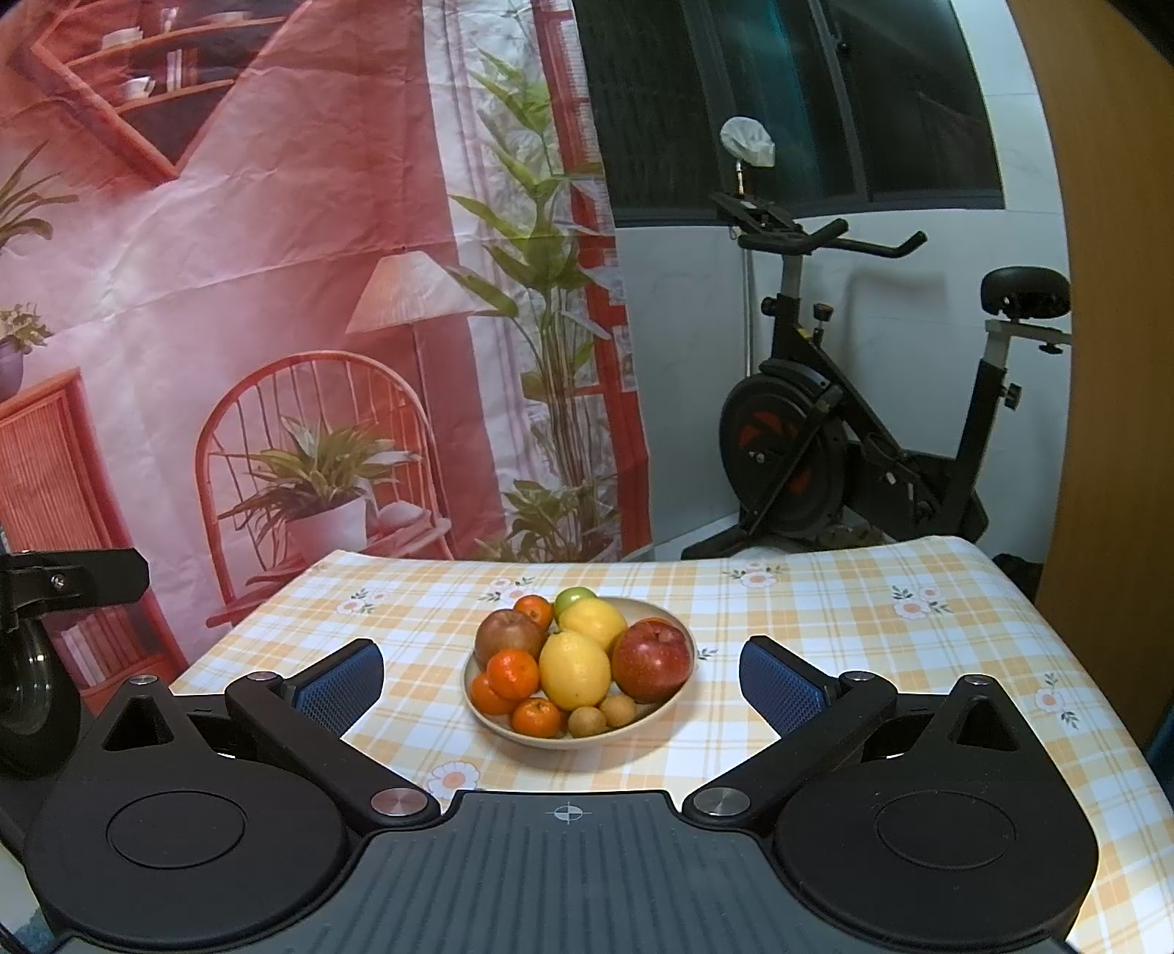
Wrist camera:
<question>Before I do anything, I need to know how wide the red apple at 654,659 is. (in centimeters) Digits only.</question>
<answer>6.6</answer>
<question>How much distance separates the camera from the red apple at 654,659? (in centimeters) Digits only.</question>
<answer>38.4</answer>
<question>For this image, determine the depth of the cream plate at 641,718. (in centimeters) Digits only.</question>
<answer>39.1</answer>
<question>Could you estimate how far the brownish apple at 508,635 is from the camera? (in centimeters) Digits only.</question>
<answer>43.9</answer>
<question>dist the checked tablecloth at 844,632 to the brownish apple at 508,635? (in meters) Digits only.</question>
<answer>0.300</answer>
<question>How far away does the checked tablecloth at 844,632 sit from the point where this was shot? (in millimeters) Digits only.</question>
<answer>441</answer>
